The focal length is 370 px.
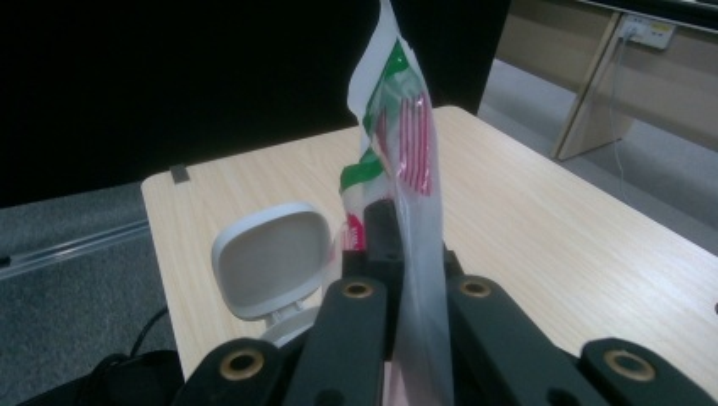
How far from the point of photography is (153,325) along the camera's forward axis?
3.124ft

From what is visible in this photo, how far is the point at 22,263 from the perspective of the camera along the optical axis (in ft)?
3.500

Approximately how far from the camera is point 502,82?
247.2 centimetres

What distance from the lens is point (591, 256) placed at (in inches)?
17.67

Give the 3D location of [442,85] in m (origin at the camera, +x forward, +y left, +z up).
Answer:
(1.387, -0.318, 0.444)

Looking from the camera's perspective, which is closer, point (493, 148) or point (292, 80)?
point (493, 148)

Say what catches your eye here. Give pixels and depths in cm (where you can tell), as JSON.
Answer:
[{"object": "lid", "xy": [271, 257], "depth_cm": 22.3}, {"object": "bag", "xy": [403, 144]}]

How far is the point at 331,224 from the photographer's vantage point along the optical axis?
1.522ft

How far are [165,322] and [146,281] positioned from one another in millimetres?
162

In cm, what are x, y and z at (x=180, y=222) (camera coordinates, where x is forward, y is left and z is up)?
(45.0, 21.8, -2.4)

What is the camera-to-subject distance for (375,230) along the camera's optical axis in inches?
3.53

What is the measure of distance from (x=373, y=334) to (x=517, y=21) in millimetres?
2117

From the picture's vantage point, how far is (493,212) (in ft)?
1.641

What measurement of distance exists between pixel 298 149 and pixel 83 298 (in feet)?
2.787

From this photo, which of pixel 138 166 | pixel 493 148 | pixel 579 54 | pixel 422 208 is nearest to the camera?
pixel 422 208

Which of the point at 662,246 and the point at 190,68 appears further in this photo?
the point at 190,68

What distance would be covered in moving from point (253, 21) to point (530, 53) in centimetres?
141.5

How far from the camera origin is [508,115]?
2138mm
